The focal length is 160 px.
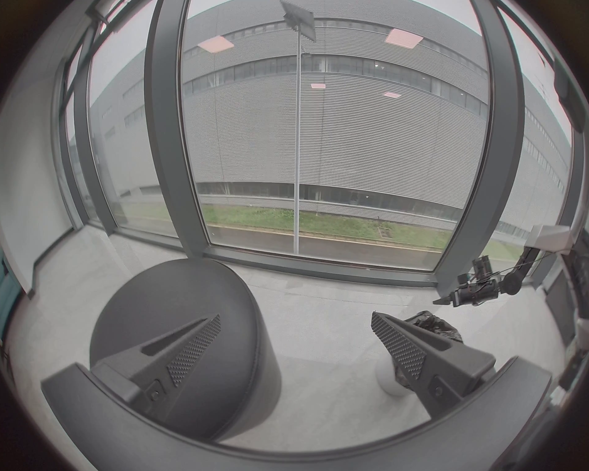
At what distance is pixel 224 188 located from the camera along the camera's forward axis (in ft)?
2.443

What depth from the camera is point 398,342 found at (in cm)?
6.2

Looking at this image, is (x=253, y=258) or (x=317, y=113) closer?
(x=317, y=113)

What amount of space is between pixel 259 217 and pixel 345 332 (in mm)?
659

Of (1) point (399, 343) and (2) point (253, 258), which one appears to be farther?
(2) point (253, 258)

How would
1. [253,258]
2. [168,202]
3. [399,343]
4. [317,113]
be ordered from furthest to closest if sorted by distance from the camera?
1. [253,258]
2. [168,202]
3. [317,113]
4. [399,343]

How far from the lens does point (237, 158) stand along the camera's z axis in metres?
0.650

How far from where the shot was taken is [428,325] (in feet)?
1.152

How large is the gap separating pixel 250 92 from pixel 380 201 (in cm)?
70.1

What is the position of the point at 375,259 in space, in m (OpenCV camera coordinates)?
(0.431, 0.129, 0.786)

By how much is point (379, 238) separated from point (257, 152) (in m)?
0.680

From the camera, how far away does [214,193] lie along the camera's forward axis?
77.0 cm

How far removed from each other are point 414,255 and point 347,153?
62.4 cm

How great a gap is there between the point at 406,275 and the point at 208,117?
1260 millimetres

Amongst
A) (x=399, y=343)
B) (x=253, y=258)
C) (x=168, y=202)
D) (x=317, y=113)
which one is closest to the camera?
(x=399, y=343)

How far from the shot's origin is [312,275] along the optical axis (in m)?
0.816

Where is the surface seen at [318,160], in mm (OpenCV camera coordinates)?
(94, -299, 594)

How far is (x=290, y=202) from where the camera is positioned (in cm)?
71.8

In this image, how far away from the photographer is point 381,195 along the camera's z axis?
61.2 cm

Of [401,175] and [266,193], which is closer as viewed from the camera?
[401,175]

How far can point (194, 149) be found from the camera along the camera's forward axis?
654 mm

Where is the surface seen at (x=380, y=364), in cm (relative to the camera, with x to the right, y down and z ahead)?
(31.8, 47.9, 44.2)

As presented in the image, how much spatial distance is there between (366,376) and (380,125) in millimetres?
907
